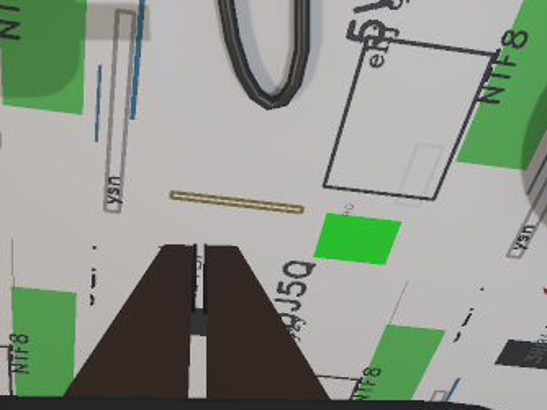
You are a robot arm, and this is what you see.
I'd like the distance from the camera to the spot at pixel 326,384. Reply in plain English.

It's 36.0 cm away.

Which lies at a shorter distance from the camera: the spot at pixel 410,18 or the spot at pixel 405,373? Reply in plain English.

I'd say the spot at pixel 410,18.

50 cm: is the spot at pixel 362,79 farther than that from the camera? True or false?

false

